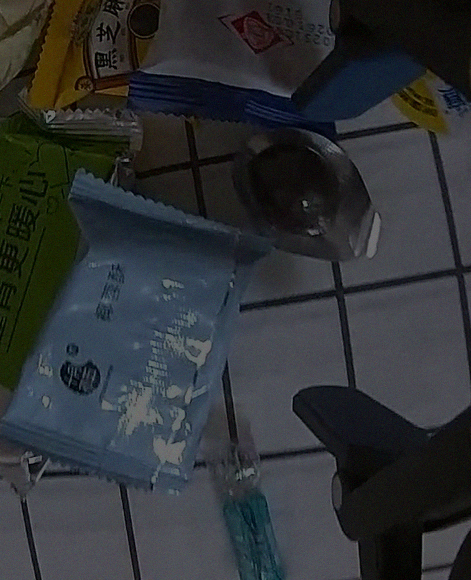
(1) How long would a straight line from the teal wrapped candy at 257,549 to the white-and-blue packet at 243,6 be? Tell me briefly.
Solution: About 16.1 cm.
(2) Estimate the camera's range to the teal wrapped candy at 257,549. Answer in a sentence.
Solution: It's roughly 18.0 cm from the lens.
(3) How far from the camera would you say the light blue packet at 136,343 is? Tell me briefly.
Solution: Close to 16.8 cm.
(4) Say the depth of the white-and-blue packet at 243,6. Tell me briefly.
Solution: Somewhere near 16.2 cm.
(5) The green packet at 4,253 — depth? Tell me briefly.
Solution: About 17.9 cm.
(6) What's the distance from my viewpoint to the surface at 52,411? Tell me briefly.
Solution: 16.9 cm from the camera.
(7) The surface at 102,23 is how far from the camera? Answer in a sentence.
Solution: Its depth is about 17.0 cm.
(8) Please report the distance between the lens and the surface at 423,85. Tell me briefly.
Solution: 17.3 cm, roughly.
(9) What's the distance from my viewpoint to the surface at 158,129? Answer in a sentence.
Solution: Its depth is about 19.3 cm.
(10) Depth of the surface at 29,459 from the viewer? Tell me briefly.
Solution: Somewhere near 18.0 cm.
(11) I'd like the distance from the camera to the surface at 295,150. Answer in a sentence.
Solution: The surface at 295,150 sits about 18.2 cm away.
